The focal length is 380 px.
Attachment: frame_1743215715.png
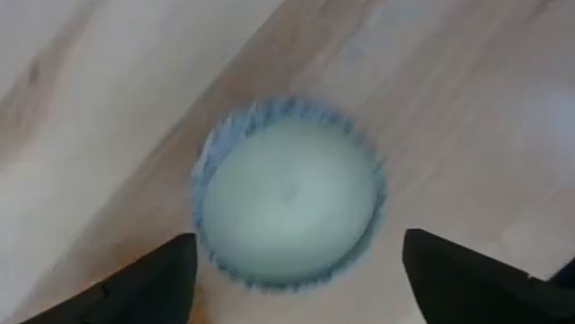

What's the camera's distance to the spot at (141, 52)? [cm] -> Roughly 12.8 cm from the viewpoint.
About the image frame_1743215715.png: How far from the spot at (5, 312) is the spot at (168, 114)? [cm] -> 11.1 cm
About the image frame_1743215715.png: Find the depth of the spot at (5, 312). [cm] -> It's roughly 14.8 cm from the lens.
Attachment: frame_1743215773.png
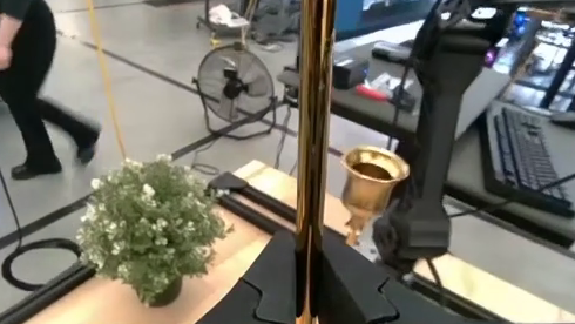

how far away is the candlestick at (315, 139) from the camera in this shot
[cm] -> Its depth is about 9.1 cm.
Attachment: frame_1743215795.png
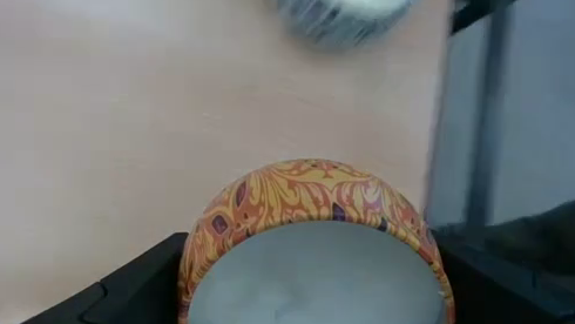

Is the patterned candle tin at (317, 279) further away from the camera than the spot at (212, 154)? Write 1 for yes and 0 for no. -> 0
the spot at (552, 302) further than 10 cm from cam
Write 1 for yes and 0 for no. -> 0
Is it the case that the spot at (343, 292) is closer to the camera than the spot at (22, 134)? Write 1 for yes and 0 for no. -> 1
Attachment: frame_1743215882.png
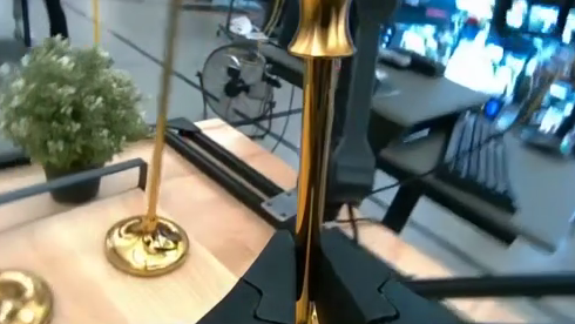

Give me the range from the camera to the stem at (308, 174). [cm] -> Estimated at 9.1 cm.
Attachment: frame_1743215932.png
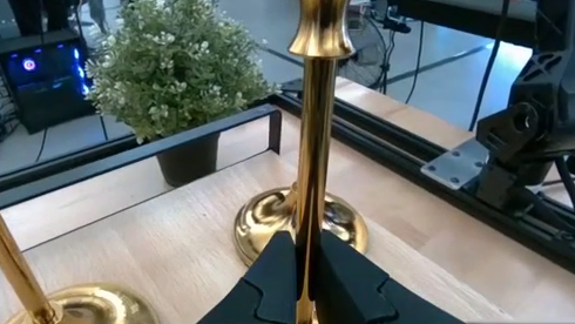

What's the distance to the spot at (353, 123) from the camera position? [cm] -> Roughly 60.6 cm.
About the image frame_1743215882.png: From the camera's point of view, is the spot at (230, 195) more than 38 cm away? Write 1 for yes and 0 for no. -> 1
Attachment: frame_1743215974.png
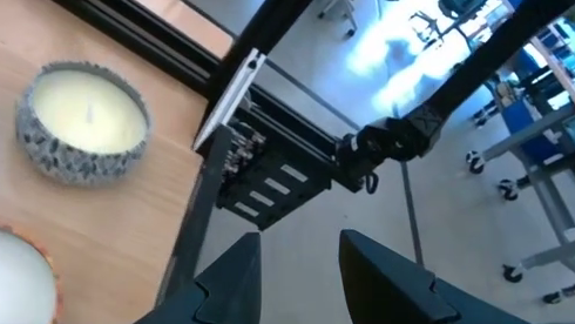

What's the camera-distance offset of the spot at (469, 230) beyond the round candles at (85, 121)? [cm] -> My estimate is 292.6 cm.
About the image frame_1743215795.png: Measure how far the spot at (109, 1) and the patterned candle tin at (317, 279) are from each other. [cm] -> About 13.0 cm apart.
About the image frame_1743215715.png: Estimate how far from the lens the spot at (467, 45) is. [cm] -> I'd say 15.1 cm.
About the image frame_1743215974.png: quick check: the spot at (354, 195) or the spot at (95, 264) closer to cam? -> The spot at (95, 264) is nearer.
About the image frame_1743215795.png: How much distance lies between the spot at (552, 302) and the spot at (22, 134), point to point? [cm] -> I'd say 15.3 cm.
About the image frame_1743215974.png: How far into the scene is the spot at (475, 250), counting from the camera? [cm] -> 297.1 cm.
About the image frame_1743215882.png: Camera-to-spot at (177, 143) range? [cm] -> The depth is 73.6 cm.
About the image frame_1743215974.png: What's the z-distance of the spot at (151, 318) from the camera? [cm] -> 5.9 cm or so.
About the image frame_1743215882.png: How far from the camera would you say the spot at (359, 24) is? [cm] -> Estimated at 48.8 cm.
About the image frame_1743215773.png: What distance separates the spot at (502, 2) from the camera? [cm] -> It's about 39.3 cm away.
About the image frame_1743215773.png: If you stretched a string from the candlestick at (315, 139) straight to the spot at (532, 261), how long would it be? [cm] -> Around 239.1 cm, point to point.
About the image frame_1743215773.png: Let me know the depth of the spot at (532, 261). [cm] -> The camera is 204.4 cm from the spot at (532, 261).
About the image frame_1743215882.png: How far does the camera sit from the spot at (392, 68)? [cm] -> Its depth is about 120.0 cm.
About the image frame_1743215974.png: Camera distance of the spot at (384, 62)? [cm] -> It's 412.7 cm away.
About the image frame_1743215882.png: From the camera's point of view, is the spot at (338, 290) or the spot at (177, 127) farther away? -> The farther one is the spot at (177, 127).
